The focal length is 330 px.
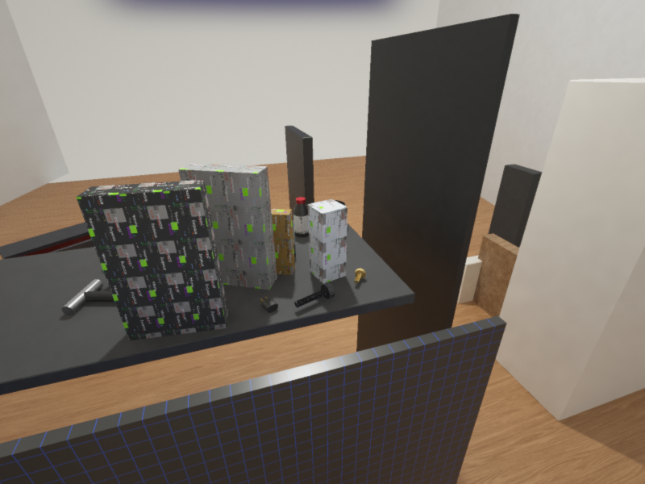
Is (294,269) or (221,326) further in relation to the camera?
(294,269)

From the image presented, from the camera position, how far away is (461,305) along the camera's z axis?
208.9cm

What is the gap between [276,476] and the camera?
555 mm

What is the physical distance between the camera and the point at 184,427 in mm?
442

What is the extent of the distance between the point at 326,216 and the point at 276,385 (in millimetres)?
421

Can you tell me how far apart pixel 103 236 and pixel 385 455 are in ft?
2.161

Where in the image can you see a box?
(327,239)

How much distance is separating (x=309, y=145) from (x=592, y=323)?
61.08 inches

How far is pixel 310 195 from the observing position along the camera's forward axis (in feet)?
6.833

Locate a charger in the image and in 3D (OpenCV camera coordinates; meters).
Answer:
(269, 305), at (-0.121, 0.145, 0.755)

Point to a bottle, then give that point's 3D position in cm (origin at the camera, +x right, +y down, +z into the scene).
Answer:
[301, 219], at (-6.9, -7.5, 107.5)

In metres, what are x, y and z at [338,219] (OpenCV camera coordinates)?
(0.038, -0.056, 0.804)

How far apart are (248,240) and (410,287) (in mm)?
550

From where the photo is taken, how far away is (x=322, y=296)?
0.794m

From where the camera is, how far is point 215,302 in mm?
683

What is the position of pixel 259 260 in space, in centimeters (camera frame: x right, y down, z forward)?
(-15.4, 4.4, 80.6)

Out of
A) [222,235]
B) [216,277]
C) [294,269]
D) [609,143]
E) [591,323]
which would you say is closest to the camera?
[216,277]

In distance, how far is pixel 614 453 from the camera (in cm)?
127.6

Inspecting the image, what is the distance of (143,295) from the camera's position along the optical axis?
64.6cm

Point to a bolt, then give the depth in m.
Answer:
(324, 292), 0.793 m

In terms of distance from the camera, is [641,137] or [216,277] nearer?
[216,277]
